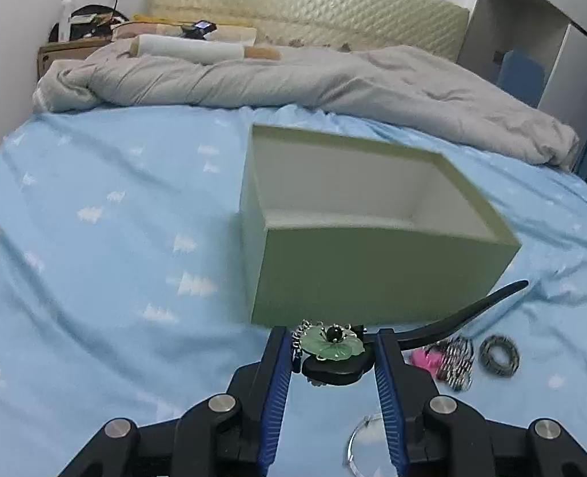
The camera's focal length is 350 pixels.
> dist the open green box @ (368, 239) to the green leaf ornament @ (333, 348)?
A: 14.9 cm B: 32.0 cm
A
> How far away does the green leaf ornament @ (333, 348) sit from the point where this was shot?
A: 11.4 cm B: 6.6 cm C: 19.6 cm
A
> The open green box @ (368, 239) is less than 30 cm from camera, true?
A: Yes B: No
A
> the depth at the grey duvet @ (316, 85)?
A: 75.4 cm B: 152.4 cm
A
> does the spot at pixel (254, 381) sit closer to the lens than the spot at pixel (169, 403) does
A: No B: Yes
B
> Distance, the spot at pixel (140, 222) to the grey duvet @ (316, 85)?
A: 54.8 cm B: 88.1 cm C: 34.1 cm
A
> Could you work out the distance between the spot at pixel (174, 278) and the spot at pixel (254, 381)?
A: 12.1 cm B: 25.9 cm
B
